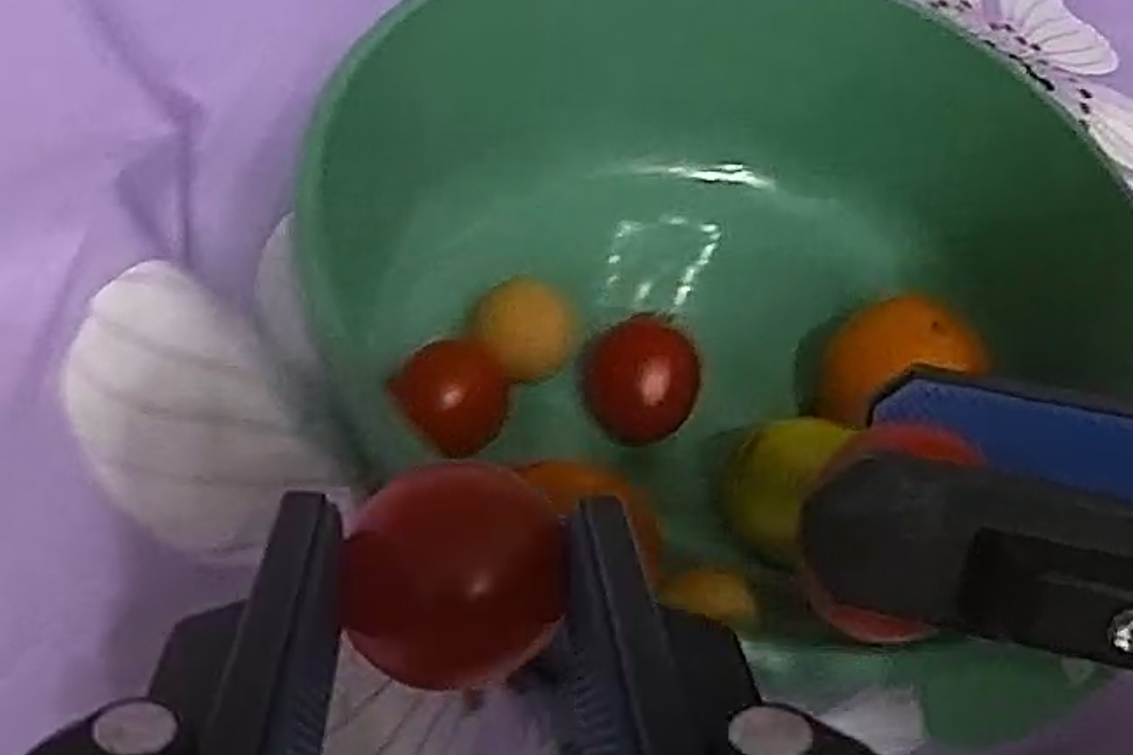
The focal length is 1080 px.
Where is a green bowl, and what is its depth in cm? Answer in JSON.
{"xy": [748, 146], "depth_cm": 31.3}
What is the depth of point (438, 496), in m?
0.12
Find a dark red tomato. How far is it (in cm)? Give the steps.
Pixel: (457, 580)
Edge pixels: (452, 465), (452, 689)
Size in the image = 689 - 465 = 224 px
True size: about 2.6 cm
Depth = focal length * true size / size in the image = 1080 * 2.6 / 224 = 12.5 cm
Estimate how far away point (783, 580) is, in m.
0.23
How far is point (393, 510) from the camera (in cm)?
12.1
